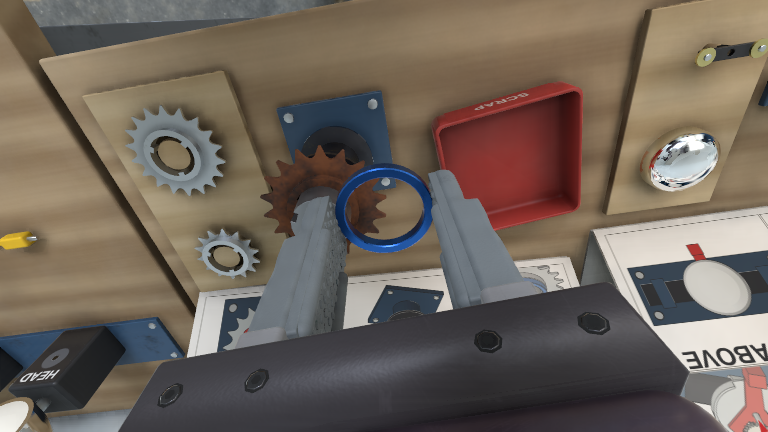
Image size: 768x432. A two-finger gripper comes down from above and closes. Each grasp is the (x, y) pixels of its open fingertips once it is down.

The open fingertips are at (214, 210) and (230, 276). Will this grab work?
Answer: Yes

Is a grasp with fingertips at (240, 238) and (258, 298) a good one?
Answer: No

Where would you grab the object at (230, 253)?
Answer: [[192, 227], [270, 265]]

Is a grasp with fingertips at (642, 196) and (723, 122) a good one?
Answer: Yes

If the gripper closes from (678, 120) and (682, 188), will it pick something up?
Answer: Yes

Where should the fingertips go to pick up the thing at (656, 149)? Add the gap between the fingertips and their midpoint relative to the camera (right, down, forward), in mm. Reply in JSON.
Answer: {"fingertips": [[640, 194], [712, 117]], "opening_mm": 79, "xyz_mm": [261, -52, 300]}

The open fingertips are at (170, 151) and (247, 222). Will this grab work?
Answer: No

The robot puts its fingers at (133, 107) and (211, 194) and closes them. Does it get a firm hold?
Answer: Yes

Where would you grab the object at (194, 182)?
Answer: [[136, 105], [219, 189]]

